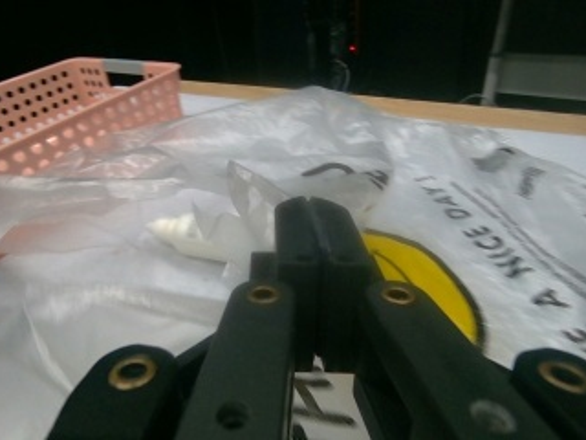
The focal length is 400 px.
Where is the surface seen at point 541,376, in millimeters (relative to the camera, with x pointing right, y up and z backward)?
(35, -22, -57)

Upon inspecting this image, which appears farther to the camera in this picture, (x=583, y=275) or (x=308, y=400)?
(x=583, y=275)

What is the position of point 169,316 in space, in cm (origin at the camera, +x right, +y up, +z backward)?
(-7.8, -6.0, -24.6)

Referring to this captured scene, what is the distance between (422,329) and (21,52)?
1379mm

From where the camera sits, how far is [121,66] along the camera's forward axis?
1.526 feet

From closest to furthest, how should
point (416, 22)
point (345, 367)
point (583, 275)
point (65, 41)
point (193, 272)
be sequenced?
point (345, 367) < point (583, 275) < point (193, 272) < point (65, 41) < point (416, 22)

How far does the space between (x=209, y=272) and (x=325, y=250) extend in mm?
202

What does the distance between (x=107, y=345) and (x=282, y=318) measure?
20.9 cm

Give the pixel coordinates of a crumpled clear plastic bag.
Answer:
[191,145]

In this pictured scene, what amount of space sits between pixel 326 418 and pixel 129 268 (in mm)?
179

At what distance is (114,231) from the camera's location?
1.020 ft

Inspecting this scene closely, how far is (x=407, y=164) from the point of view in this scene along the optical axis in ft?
1.147

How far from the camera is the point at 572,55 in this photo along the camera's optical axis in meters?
1.401

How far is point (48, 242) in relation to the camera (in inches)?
12.31

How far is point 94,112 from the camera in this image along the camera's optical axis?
13.70 inches

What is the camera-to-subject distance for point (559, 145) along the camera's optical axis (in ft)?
1.191

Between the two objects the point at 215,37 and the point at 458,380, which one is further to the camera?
the point at 215,37

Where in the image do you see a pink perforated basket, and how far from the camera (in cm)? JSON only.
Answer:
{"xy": [26, 101], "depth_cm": 47.9}

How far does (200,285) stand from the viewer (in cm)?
26.6
